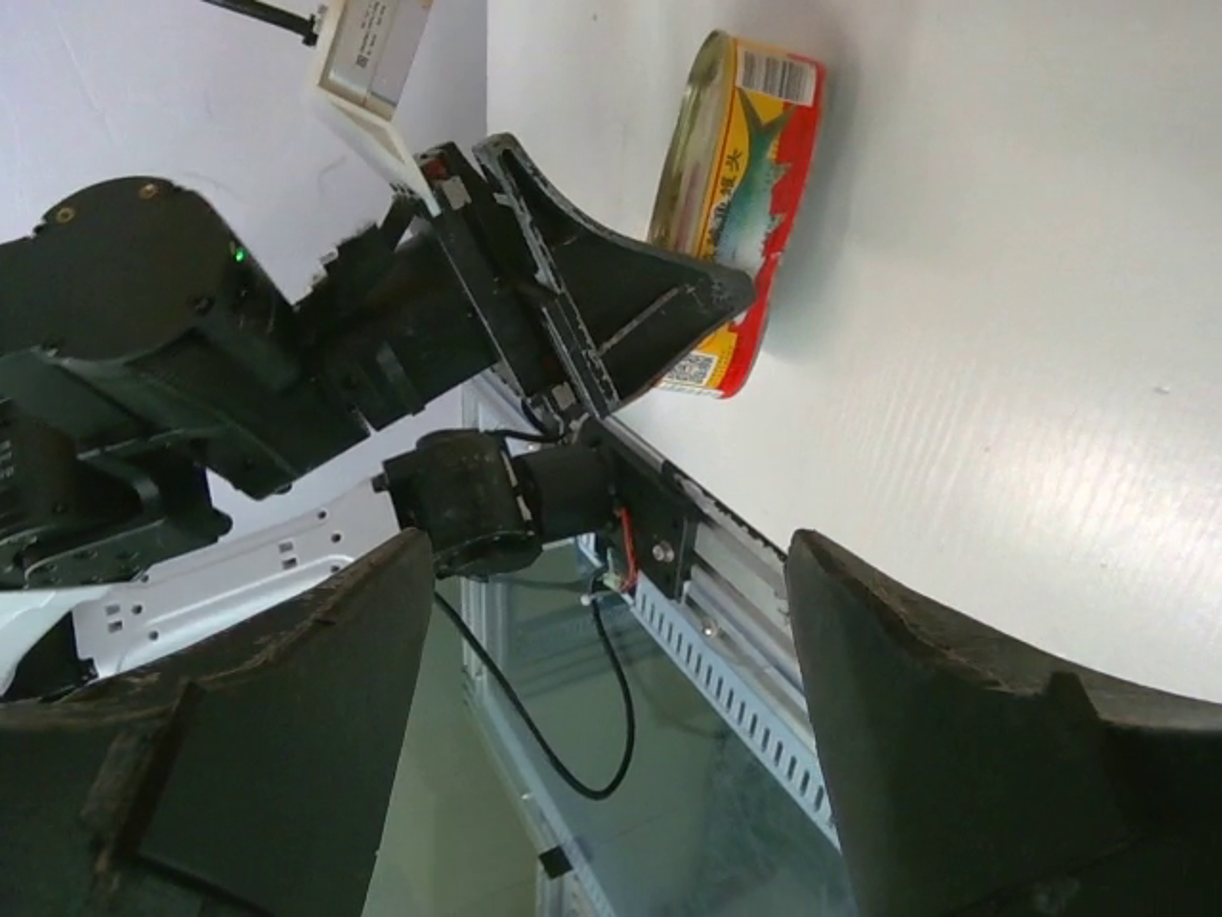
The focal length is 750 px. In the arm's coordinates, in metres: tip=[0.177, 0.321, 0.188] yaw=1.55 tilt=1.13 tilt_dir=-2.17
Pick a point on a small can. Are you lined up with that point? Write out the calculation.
Small can: at (736, 170)
Going straight down, the gripper lands at: (1102, 410)
Offset right in the image ~ -0.120 m
Offset up in the image ~ 0.069 m
Image right, in the arm's axes = (cos(yaw), sin(yaw)) = (cos(1.55), sin(1.55)) = (0.021, 1.000)
Image up, in the arm's axes = (-sin(yaw), cos(yaw)) = (-1.000, 0.021)
Move = offset right * image right + offset up * image up = -0.120 * (0.021, 1.000) + 0.069 * (-1.000, 0.021) = (-0.072, -0.119) m
New position = tip + move = (0.177, 0.321) + (-0.072, -0.119) = (0.105, 0.202) m
Distance to move = sqrt((-0.072)**2 + (-0.119)**2) = 0.139 m
Lined up (within 0.02 m)? 0.139 >= 0.02, so no
